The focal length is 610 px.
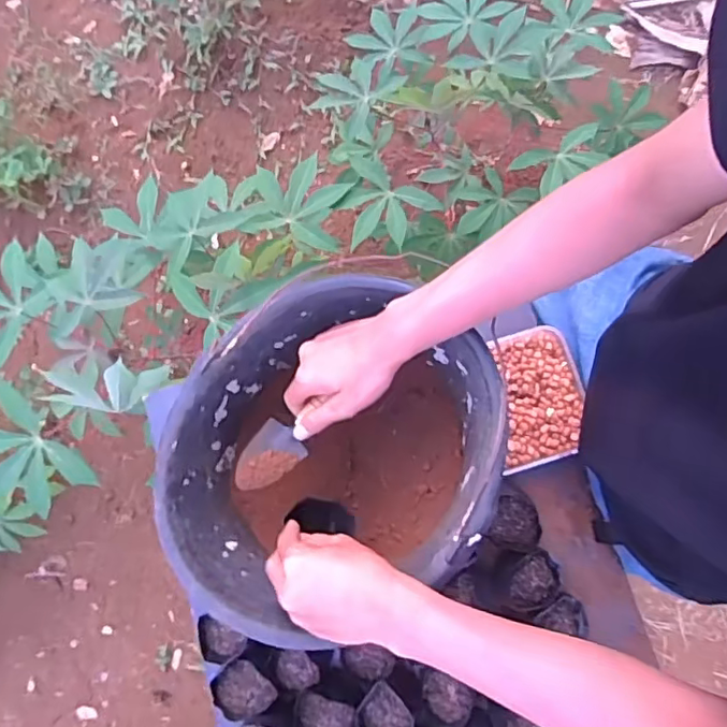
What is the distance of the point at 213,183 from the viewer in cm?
123.6

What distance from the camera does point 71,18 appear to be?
1.687 m

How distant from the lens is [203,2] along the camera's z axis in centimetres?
156.8

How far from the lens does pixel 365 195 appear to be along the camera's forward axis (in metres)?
1.070

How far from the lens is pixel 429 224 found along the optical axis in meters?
1.154

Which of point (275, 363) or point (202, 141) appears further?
point (202, 141)

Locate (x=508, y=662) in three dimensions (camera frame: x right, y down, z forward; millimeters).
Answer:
(104, 212, 436)

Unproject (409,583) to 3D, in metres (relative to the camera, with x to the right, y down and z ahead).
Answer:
(0.037, 0.170, 0.479)

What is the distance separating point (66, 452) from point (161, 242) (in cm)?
39.8

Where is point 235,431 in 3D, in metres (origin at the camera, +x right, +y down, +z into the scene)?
(-0.132, 0.070, 0.658)

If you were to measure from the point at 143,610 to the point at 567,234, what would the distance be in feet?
4.782

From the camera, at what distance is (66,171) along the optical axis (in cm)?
157.2

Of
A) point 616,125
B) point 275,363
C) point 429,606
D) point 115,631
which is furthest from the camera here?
point 115,631

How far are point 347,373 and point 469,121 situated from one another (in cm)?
124.2

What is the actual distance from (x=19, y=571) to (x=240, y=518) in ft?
3.729

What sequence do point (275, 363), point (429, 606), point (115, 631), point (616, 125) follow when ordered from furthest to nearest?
point (115, 631) → point (616, 125) → point (275, 363) → point (429, 606)

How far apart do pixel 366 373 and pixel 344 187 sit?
60.6cm

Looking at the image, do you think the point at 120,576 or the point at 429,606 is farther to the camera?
the point at 120,576

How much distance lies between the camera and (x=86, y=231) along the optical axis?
5.263 ft

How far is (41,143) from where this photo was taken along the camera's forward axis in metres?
1.586

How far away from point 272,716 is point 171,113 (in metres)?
1.436

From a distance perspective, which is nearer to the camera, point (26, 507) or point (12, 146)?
point (26, 507)

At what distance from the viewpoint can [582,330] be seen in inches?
28.12
